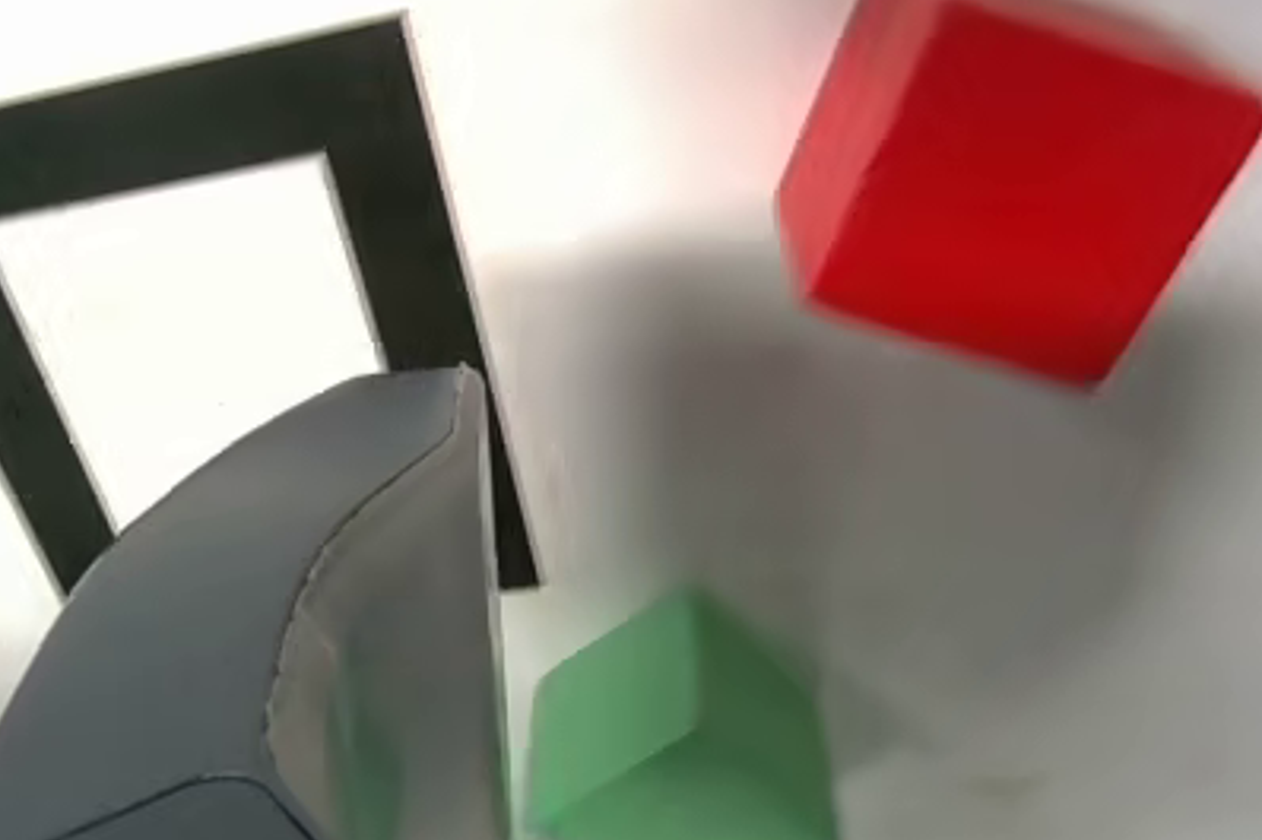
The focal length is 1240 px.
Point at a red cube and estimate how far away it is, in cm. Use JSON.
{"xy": [1016, 160], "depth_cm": 14.3}
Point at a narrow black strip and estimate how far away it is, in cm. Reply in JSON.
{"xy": [331, 96], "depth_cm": 18.9}
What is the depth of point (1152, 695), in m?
0.234
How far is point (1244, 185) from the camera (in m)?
0.180
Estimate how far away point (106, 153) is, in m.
0.198
